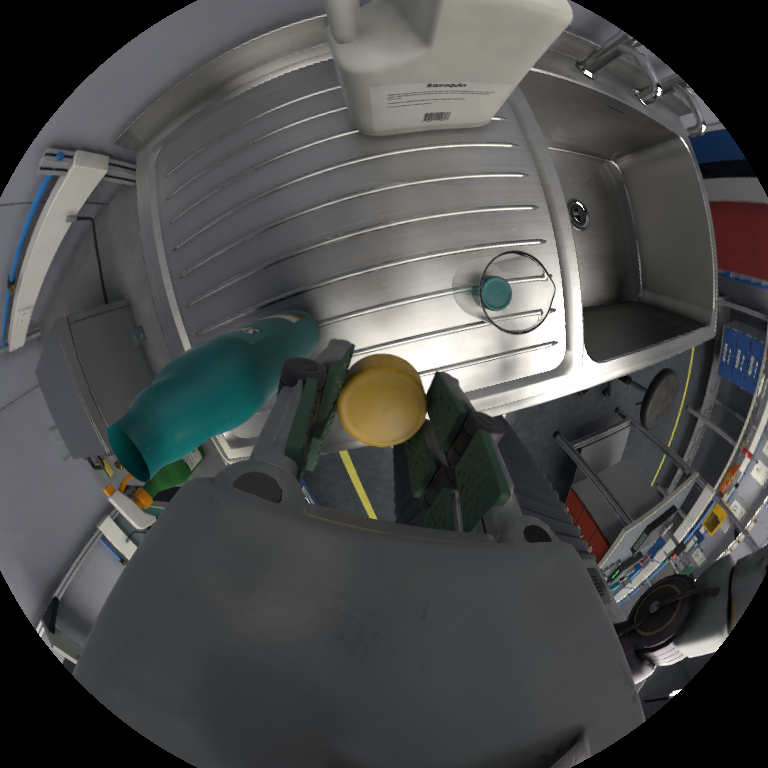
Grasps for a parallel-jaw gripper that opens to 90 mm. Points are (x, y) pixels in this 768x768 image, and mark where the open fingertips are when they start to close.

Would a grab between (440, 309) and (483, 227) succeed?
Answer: No

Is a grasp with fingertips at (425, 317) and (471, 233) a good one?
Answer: No

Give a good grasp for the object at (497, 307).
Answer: [[478, 326], [483, 249]]

